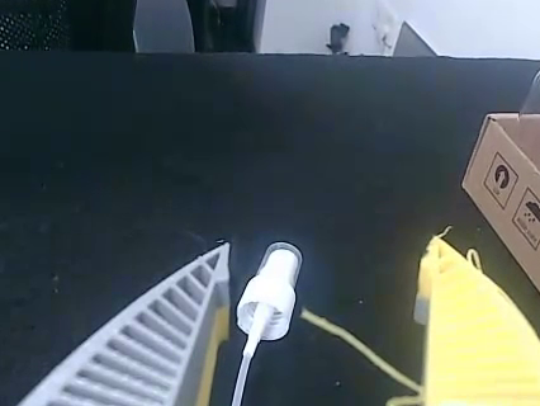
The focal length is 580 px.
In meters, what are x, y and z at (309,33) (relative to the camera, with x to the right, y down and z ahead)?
(0.142, -0.604, 2.021)

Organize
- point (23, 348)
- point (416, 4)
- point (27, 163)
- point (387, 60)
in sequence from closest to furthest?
point (23, 348), point (27, 163), point (387, 60), point (416, 4)

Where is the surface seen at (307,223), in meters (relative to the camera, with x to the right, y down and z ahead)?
(0.021, 0.012, 0.318)

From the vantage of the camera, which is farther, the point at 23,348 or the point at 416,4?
the point at 416,4

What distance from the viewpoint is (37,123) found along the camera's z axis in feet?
1.189

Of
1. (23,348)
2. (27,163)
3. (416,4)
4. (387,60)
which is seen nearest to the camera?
(23,348)

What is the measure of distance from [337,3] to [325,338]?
6.079 ft

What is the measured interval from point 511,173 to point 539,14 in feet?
2.781

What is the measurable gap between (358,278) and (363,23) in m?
1.694

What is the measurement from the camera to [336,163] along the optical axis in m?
0.365

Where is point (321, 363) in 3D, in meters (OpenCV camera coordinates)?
(0.022, 0.068, 0.251)

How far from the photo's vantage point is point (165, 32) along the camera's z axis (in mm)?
722

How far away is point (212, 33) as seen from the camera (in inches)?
83.22

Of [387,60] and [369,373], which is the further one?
[387,60]

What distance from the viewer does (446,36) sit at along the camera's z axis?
1.325m

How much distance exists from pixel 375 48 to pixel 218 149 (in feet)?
4.928

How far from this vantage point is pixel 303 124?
1.299ft

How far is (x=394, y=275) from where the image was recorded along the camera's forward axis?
29.5 cm

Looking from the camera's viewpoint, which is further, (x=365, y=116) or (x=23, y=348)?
(x=365, y=116)

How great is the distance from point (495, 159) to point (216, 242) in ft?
0.550

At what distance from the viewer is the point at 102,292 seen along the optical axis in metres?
0.270

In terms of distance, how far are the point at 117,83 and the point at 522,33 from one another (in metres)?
0.904

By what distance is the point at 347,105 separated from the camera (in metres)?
0.422
